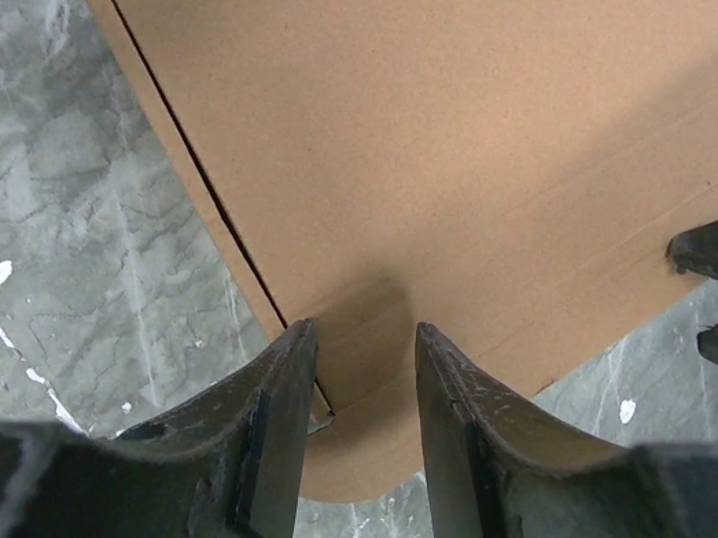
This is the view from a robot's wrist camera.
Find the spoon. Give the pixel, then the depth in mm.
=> no spoon in view
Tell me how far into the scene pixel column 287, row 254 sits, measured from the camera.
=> 152 millimetres
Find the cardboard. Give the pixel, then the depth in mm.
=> column 452, row 137, 164 millimetres
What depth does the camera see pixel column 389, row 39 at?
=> 157 millimetres
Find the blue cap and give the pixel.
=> no blue cap visible
